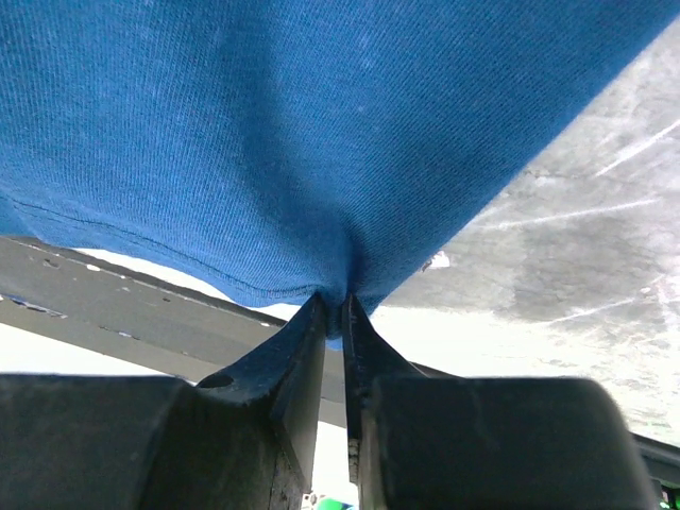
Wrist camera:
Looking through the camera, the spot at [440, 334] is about 16.2 cm away.
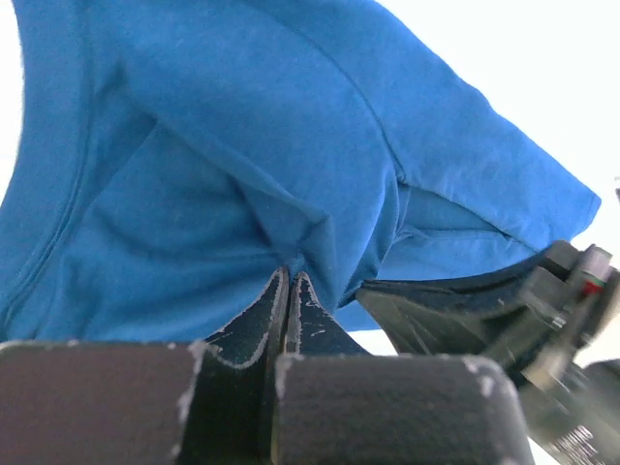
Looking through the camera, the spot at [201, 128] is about 19.3 cm away.
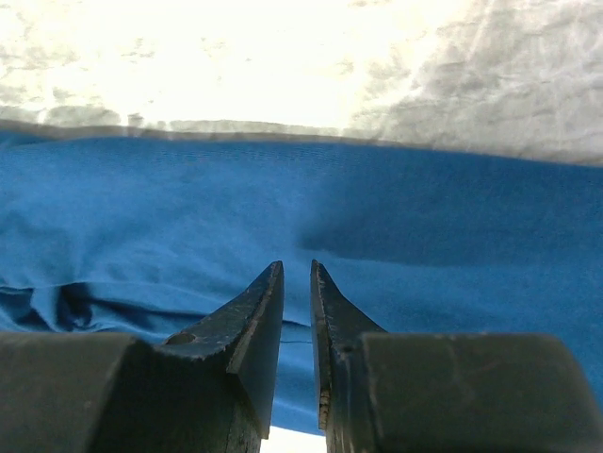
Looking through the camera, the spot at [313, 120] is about 13.0 cm away.
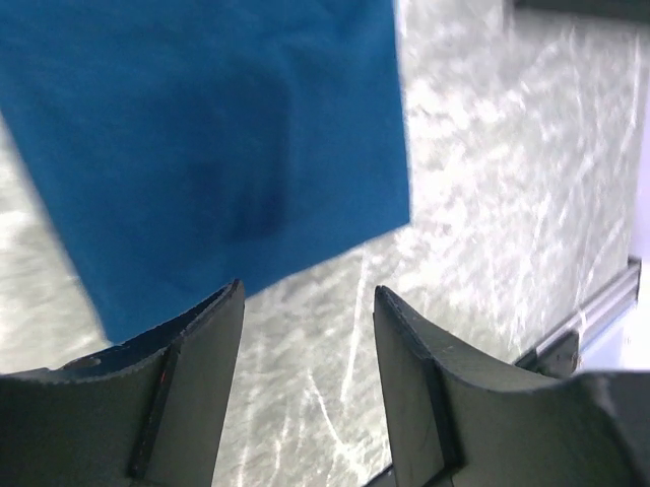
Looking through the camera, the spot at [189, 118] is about 19.5 cm away.
